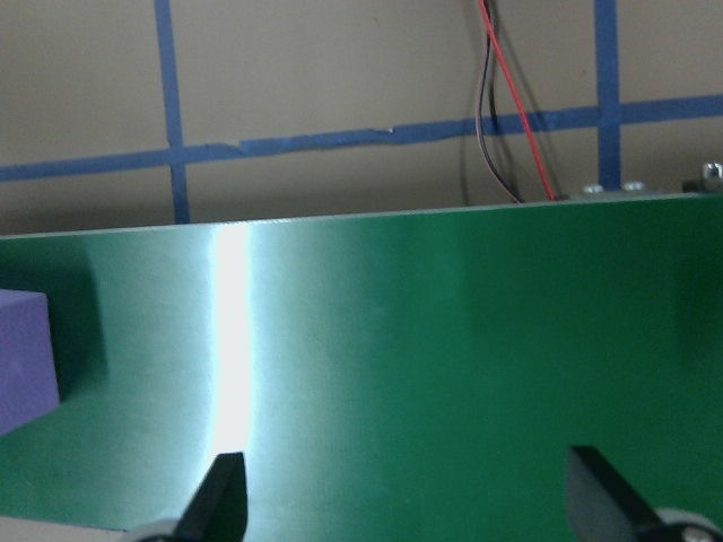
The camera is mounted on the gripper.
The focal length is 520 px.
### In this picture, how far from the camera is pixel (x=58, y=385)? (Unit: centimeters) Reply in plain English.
The picture puts pixel (x=58, y=385) at a depth of 26.5 cm.

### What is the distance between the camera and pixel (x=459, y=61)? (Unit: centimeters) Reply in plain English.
From the lens, pixel (x=459, y=61) is about 26.8 cm away.

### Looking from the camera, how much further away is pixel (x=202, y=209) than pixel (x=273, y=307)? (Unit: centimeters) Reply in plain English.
Along the depth axis, pixel (x=202, y=209) lies beyond pixel (x=273, y=307) by 8.0 cm.

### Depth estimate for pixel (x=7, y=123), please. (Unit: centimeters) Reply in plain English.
From the lens, pixel (x=7, y=123) is about 33.9 cm away.

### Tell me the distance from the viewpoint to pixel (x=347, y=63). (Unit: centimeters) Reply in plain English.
The camera is separated from pixel (x=347, y=63) by 28.1 cm.

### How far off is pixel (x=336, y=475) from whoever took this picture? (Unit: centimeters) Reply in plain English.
Pixel (x=336, y=475) has a depth from the camera of 23.2 cm.

